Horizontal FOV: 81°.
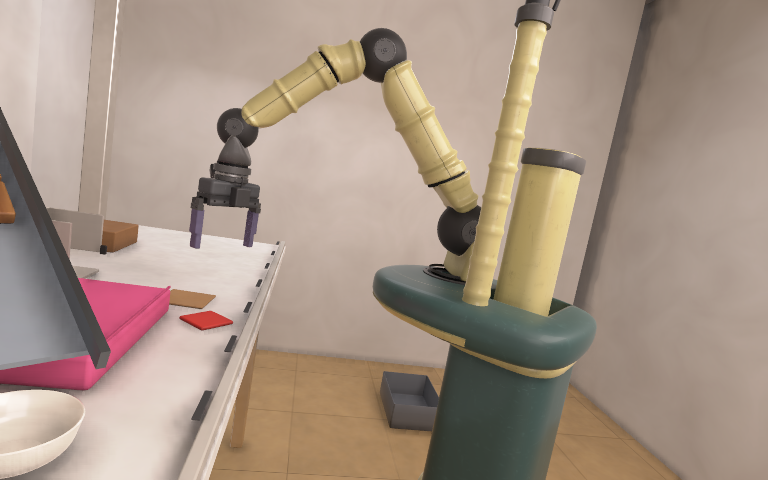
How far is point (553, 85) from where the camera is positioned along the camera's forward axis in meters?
2.859

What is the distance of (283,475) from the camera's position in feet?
5.767

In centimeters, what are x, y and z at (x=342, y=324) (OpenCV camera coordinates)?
(-26.6, 54.1, 290.8)

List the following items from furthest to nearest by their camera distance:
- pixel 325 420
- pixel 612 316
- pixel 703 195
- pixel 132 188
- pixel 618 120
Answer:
1. pixel 618 120
2. pixel 612 316
3. pixel 132 188
4. pixel 703 195
5. pixel 325 420

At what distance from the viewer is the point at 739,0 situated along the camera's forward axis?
7.560 feet

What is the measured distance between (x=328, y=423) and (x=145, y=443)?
69.62 inches

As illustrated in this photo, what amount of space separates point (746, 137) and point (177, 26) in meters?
2.950

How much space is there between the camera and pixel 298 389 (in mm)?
2441

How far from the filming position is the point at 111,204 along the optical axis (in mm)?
2588

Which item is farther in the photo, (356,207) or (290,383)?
(356,207)

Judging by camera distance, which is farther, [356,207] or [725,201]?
[356,207]

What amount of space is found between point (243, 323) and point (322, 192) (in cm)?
187.7

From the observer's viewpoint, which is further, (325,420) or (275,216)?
(275,216)

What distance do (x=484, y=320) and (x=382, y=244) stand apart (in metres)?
2.139

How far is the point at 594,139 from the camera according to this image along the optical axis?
9.706 ft

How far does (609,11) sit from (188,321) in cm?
308.5

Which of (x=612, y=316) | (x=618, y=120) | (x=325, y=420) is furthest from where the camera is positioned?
(x=618, y=120)

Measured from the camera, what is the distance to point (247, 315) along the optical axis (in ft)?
3.235

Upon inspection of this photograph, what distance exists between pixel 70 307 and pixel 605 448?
8.542ft

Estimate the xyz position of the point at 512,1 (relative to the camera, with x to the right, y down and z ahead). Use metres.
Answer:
(0.774, -1.436, 2.737)

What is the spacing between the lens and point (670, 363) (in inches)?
94.03

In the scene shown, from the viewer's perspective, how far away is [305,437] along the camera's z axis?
2026 millimetres

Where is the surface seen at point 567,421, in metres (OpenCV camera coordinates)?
(1.057, 1.045, 2.617)
